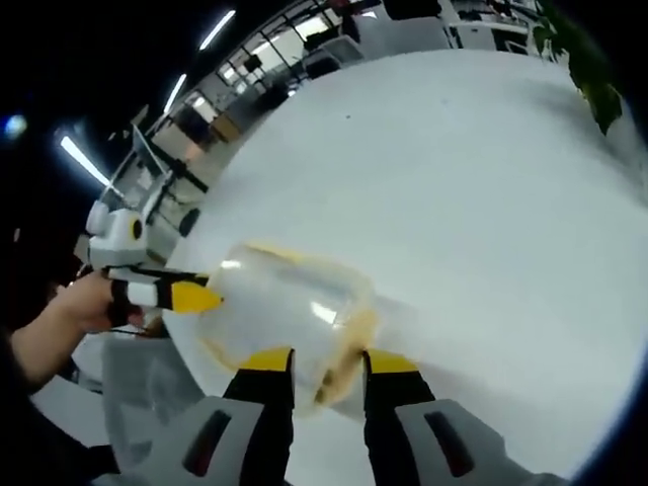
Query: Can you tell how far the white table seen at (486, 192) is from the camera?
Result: about 7.1 inches
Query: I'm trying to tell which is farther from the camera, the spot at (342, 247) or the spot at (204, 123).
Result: the spot at (204, 123)
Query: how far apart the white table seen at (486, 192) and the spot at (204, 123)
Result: about 231.6 inches
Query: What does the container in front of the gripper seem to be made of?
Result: It seems to be made of clear plastic.
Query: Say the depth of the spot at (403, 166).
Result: about 10.1 inches
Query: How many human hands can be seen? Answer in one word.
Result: One
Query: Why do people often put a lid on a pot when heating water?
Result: A lid keeps the heat in, so the water boils sooner.
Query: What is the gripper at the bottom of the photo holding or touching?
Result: The rim of a clear container
